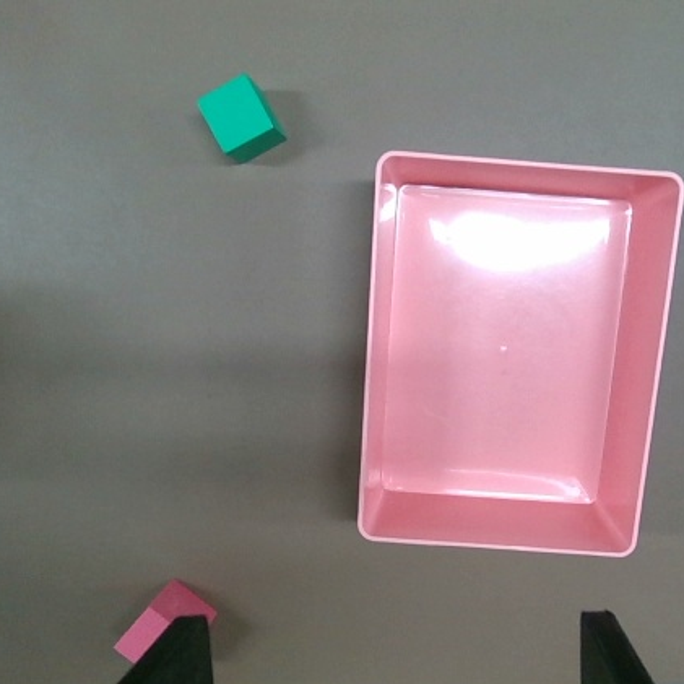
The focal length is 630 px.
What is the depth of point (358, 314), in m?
0.604
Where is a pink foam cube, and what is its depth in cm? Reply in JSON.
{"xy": [176, 601], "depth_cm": 63.9}
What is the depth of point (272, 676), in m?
0.682
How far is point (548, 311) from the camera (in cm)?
60.1
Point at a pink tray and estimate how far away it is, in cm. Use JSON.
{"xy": [522, 275], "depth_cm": 59.5}
